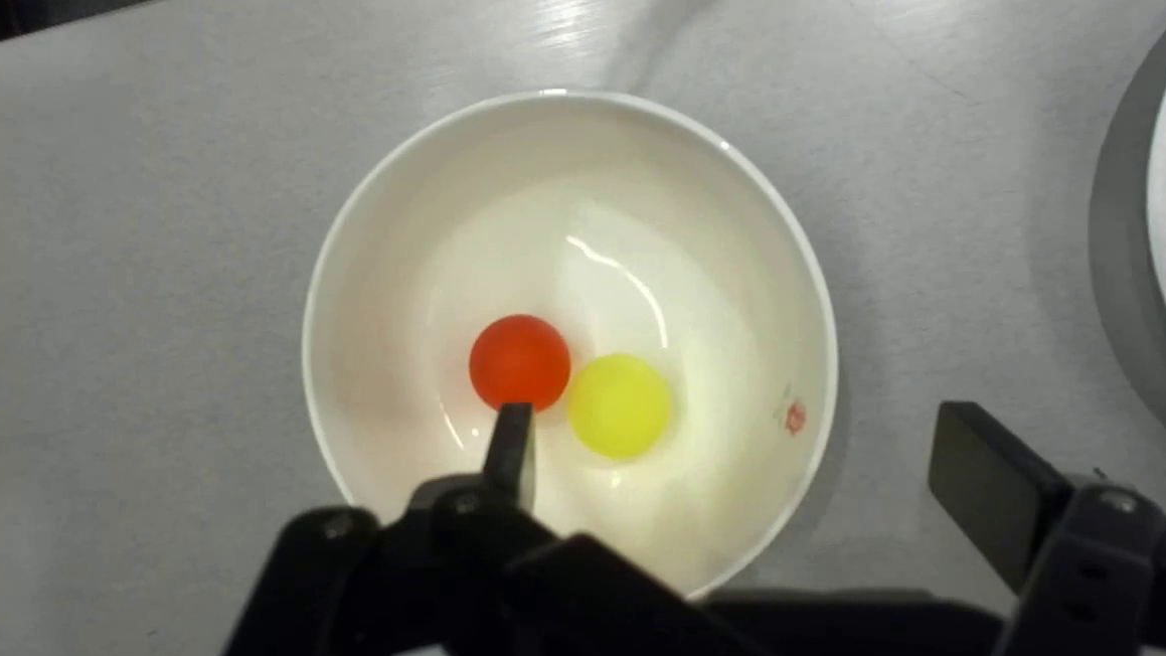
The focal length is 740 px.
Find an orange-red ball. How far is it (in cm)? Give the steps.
Location: (519, 358)
Edge pixels: (469, 363), (569, 363)
Size in the image = 569 - 469 = 100 px
True size ≈ 4.0 cm
Depth = focal length * true size / size in the image = 740 * 4.0 / 100 = 29.6 cm
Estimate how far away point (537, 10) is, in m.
0.30
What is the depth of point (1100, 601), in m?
0.09
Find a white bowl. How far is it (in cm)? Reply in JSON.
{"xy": [564, 207], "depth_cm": 29.2}
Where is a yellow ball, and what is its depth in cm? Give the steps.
Location: (618, 396)
Edge pixels: (574, 378), (661, 432)
Size in the image = sqrt((661 - 574)^2 + (432 - 378)^2) = 102 px
True size ≈ 4.1 cm
Depth = focal length * true size / size in the image = 740 * 4.1 / 102 = 29.7 cm
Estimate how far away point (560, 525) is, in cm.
29.5
